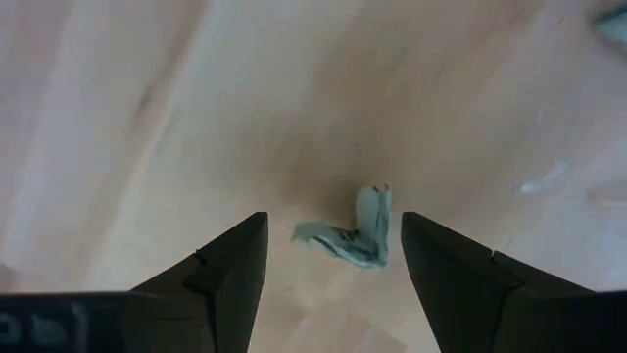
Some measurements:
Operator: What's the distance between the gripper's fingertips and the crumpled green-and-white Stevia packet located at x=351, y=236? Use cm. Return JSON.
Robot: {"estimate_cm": 0.4}
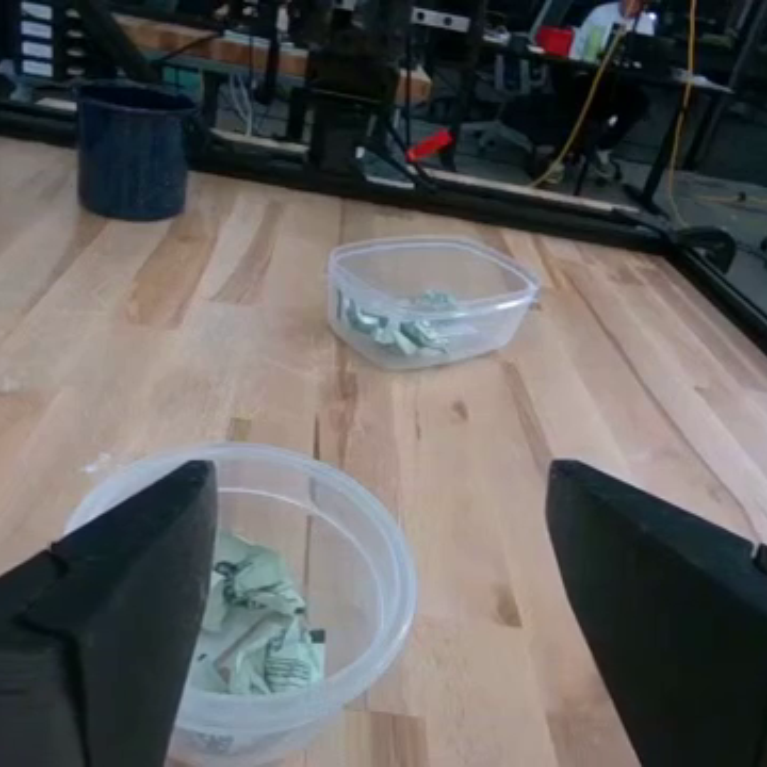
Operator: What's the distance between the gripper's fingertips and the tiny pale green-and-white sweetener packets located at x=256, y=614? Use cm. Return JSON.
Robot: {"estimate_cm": 14.5}
